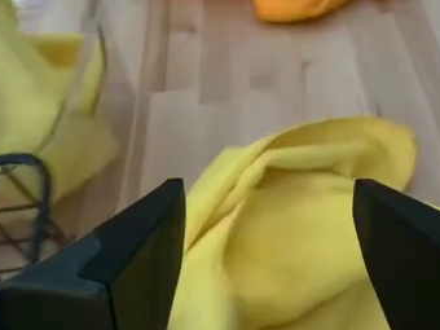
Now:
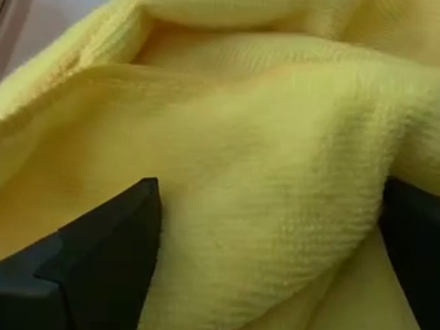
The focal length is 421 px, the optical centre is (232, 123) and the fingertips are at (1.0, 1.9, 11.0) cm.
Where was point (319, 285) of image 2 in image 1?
[356, 287]
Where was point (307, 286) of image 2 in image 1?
[350, 287]
